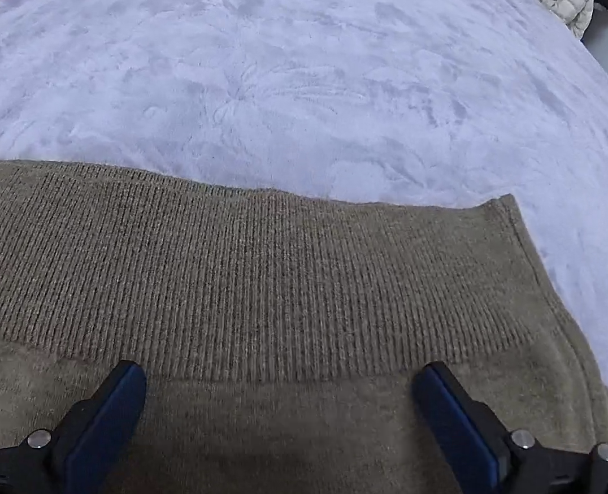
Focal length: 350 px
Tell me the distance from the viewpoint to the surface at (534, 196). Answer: It's about 0.18 m away.
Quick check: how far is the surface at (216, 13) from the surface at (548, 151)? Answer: I get 0.25 m.
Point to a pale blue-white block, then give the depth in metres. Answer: I can't answer that: there isn't a pale blue-white block in the photo.
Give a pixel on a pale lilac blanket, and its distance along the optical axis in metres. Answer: (289, 53), 0.19 m
